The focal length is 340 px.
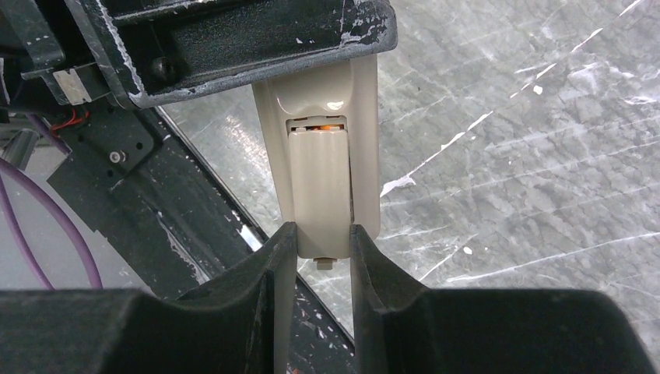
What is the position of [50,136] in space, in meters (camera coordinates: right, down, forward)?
(-0.259, -0.044, 0.303)

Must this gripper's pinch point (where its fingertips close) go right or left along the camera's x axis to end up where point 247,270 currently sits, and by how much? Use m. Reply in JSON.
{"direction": "left", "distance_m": 0.018}

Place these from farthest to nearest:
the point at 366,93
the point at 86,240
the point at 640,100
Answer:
the point at 86,240 → the point at 640,100 → the point at 366,93

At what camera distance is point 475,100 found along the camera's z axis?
273mm

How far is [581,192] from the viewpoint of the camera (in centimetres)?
27.6

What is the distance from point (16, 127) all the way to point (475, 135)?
0.40m

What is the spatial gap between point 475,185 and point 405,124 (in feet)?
0.26

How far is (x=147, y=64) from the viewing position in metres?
0.10

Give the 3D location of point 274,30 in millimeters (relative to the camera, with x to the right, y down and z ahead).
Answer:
(-19, -47, 103)

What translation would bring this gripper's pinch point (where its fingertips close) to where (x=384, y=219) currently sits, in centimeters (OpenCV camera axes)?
(4.8, 1.1, 14.7)

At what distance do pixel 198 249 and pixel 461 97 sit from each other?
0.27 meters

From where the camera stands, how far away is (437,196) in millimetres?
288

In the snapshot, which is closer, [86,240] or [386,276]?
[386,276]

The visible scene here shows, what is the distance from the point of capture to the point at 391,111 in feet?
0.92

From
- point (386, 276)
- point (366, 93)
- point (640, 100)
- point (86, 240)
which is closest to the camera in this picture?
point (386, 276)

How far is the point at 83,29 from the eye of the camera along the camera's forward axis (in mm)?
89

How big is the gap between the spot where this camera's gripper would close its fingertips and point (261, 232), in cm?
17.5

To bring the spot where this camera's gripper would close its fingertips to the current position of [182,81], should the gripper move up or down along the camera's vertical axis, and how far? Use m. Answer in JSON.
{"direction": "up", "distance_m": 0.051}

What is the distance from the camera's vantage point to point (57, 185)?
31.7 cm

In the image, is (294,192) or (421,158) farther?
(421,158)

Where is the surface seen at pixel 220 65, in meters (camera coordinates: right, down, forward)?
(-0.036, -0.038, 0.106)

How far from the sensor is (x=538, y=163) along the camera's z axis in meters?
0.28

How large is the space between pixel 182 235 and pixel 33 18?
0.828 ft

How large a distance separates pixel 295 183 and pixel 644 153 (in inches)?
11.55

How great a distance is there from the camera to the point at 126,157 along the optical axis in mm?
300

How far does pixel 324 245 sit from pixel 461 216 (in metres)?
0.18

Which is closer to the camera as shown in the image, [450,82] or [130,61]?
[130,61]
